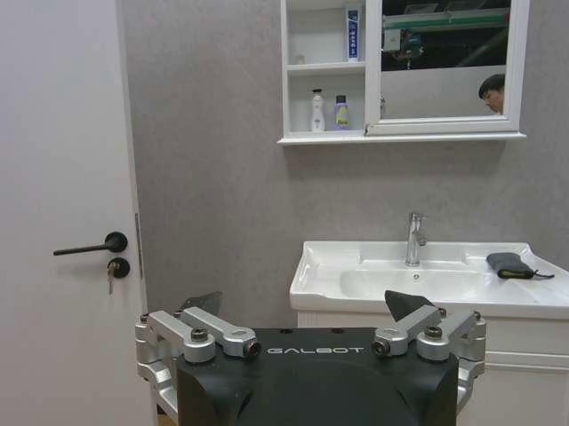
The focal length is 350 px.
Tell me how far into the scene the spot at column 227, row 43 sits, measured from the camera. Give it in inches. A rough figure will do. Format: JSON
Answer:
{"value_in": 9}
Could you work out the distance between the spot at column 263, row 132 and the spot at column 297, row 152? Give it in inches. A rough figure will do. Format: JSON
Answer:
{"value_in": 1}
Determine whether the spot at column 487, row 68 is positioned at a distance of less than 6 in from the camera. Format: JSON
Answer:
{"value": false}
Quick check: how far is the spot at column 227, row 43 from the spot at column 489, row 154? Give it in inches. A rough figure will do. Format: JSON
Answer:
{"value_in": 7}
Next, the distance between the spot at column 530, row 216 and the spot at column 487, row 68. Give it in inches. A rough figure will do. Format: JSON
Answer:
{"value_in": 4}
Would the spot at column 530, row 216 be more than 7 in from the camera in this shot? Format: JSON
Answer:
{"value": true}
